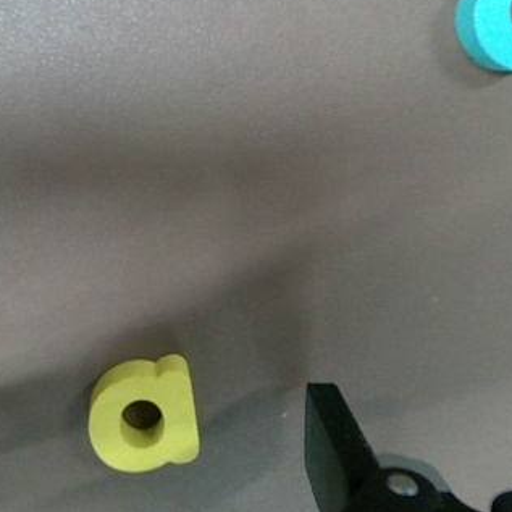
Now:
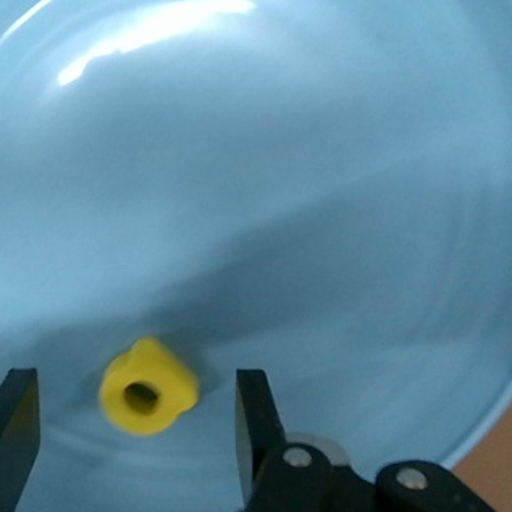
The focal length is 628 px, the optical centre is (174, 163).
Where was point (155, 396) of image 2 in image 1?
moved
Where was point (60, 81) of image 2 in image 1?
out of view
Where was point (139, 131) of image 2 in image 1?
out of view
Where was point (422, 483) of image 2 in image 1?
on the gripper
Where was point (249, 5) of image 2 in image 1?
out of view
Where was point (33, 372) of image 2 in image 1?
on the gripper
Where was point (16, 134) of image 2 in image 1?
out of view
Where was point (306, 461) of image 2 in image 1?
on the gripper
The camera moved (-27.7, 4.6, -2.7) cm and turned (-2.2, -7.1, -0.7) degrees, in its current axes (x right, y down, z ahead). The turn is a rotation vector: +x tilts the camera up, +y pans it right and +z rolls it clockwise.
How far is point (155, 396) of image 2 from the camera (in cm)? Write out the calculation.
In image 1: it moved, so can't triangulate
Depth: about 18.3 cm
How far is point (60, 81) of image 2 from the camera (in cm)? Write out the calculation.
In image 1: out of view, so can't triangulate
Depth: about 17.0 cm
